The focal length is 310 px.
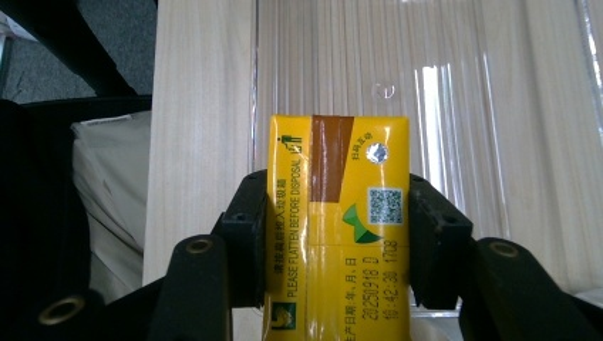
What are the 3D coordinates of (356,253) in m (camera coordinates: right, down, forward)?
(0.012, 0.019, 0.070)

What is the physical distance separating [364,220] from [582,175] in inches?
8.56

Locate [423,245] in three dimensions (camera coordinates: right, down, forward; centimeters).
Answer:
(2.7, 1.6, 6.8)

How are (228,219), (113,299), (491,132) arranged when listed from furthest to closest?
(113,299) > (491,132) > (228,219)

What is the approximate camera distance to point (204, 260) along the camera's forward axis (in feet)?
0.190

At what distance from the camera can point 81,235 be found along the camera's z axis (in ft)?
0.916

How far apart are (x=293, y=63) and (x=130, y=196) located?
0.661 ft

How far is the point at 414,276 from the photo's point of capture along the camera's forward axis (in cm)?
7.1

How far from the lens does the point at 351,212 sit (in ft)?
0.233

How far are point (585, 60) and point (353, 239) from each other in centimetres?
26.0

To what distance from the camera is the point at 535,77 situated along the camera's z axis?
218 mm

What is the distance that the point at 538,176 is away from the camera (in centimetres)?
20.4

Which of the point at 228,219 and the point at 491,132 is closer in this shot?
the point at 228,219

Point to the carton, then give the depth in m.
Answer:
(339,213), 0.071 m

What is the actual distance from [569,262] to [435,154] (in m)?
0.105

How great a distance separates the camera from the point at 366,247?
0.230ft

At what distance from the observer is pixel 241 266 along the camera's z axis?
0.220 feet

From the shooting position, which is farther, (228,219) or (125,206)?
(125,206)
